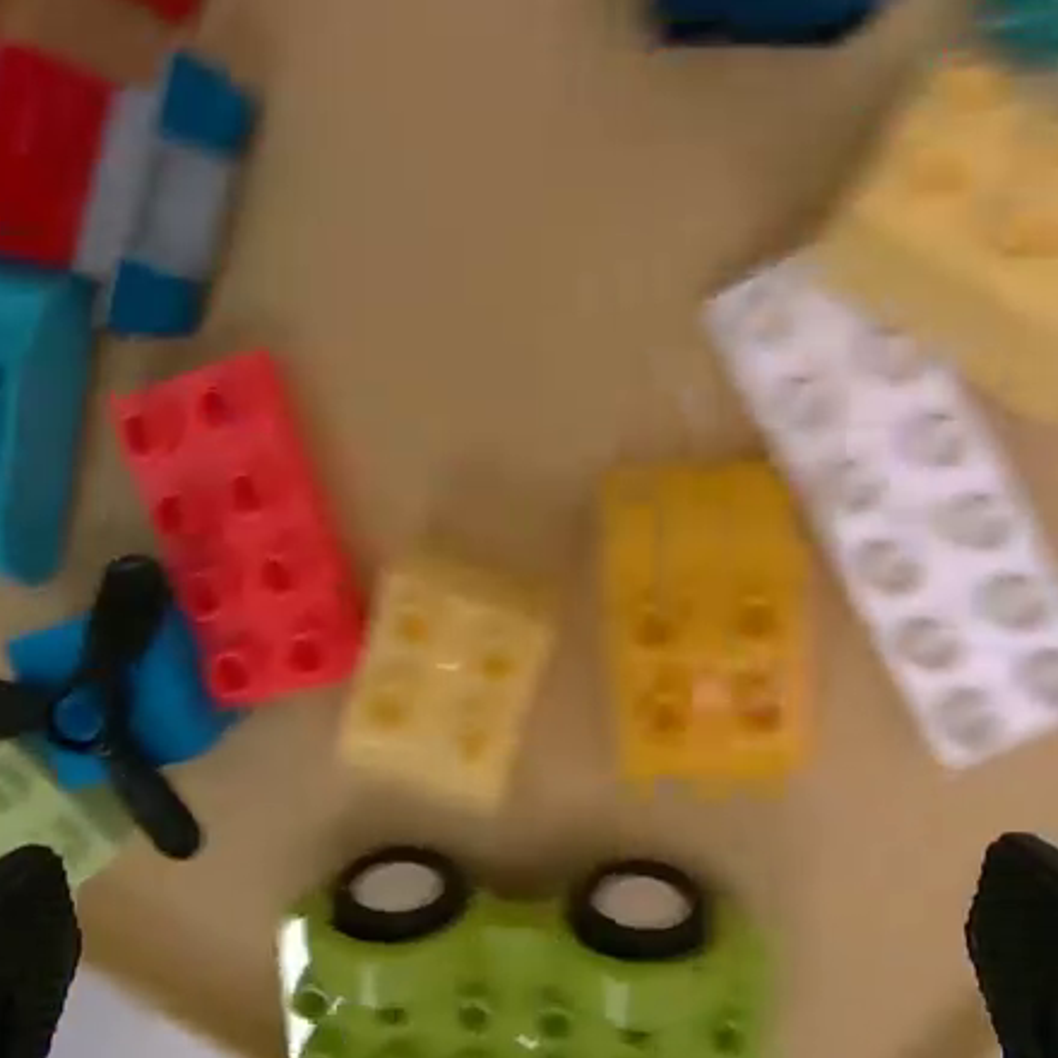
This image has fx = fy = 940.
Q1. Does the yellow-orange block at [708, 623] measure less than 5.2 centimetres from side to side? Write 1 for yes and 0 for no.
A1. 1

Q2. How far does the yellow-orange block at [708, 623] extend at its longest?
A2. About 5.5 centimetres.

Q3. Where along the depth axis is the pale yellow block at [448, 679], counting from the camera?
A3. About 16.7 centimetres from the camera.

